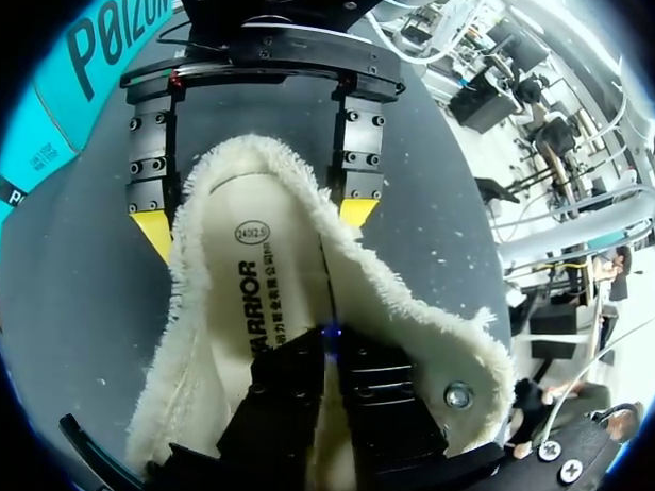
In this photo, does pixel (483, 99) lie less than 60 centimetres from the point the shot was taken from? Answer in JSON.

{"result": false}

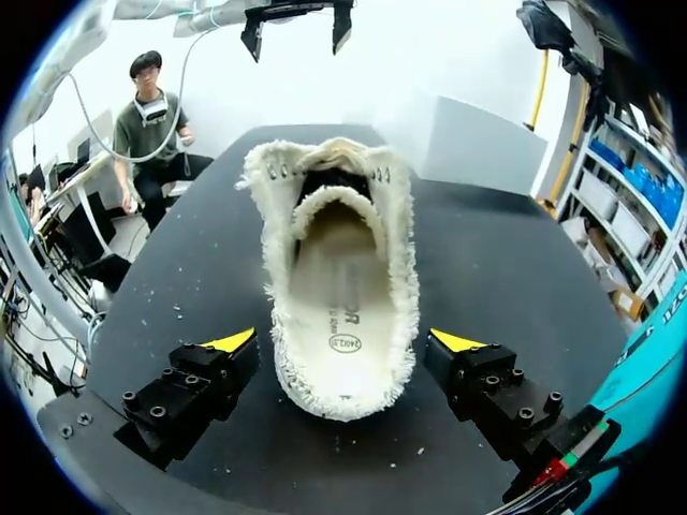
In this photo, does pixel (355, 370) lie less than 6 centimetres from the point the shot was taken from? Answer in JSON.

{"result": false}

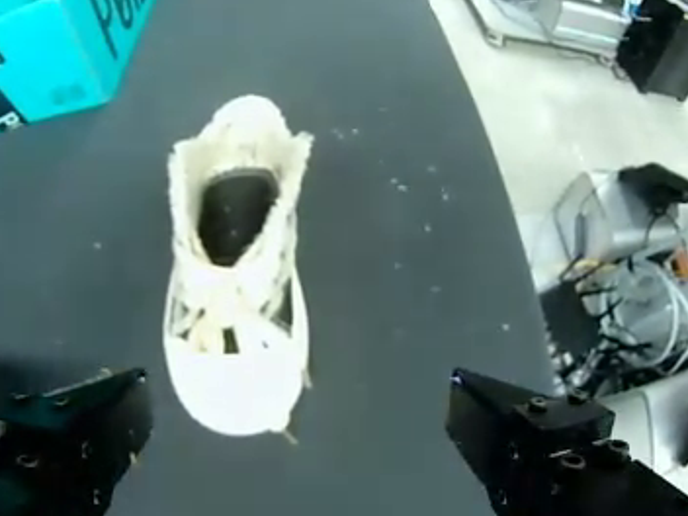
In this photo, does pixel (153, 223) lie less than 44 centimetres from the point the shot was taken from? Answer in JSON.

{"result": true}

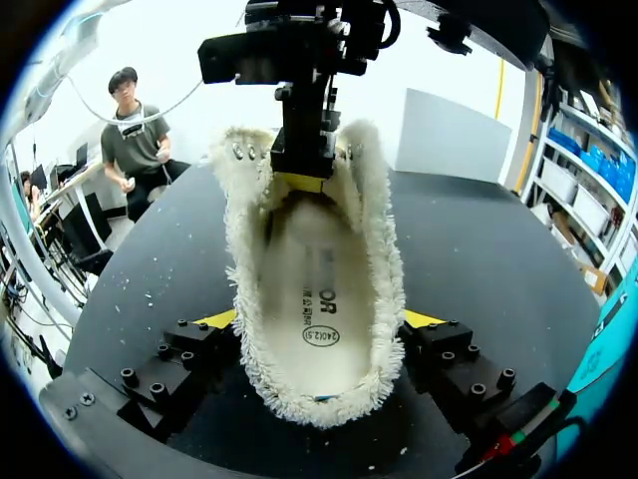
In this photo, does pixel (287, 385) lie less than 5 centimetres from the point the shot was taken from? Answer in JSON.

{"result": false}

